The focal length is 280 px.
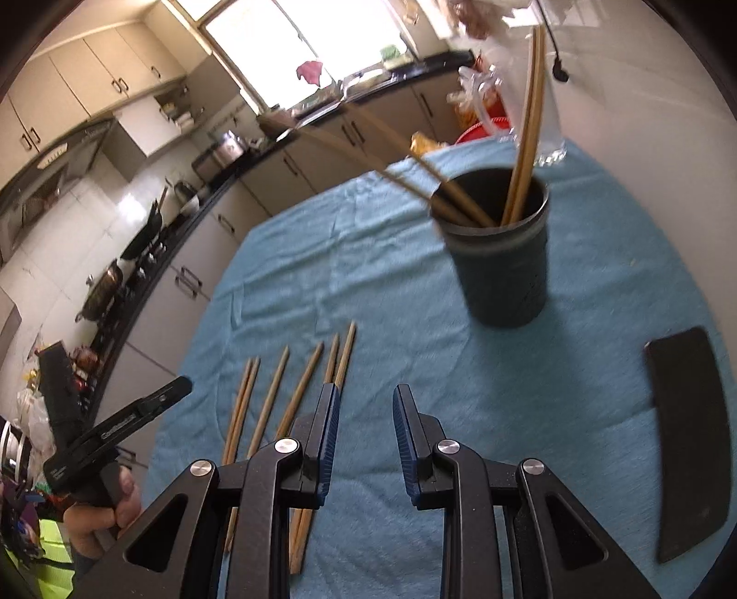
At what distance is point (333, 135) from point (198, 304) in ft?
3.44

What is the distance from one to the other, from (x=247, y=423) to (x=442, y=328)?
0.734 feet

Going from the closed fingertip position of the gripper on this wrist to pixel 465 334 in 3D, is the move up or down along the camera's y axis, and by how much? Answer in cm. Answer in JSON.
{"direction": "up", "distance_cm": 2.4}

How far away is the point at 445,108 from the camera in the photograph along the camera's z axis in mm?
1021

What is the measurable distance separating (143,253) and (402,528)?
1.58 metres

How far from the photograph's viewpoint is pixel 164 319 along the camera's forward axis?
0.93 metres

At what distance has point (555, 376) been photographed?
0.16m

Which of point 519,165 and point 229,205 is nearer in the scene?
point 519,165

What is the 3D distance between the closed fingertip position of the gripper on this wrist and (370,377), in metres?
0.11

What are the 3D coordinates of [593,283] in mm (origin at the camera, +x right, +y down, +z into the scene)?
(197, -31, 181)

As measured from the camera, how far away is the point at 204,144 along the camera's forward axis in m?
1.68

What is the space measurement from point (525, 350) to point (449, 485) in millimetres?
160

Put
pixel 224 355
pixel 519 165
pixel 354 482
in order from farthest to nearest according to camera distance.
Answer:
pixel 224 355, pixel 354 482, pixel 519 165

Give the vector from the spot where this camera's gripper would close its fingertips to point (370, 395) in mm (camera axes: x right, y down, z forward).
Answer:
(5, 27, 100)

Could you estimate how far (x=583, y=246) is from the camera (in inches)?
7.96

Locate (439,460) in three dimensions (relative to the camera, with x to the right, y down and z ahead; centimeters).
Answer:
(2.1, 4.0, 7.0)

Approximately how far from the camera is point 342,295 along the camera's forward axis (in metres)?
0.32

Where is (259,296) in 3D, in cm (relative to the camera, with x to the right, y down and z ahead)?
(-16.0, -3.5, 41.5)

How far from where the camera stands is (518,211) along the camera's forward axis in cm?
15.9

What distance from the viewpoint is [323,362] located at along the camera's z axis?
0.906 feet

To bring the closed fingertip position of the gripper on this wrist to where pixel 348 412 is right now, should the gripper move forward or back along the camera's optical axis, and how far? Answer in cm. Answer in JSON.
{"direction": "forward", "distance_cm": 10.0}

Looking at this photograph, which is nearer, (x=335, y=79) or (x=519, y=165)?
(x=519, y=165)

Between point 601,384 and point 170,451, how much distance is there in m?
0.49

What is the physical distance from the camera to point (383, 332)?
0.26 meters

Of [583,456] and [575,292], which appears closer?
[583,456]

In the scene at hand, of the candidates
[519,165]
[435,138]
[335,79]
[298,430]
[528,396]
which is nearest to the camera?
[298,430]

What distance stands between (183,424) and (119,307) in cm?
104.9
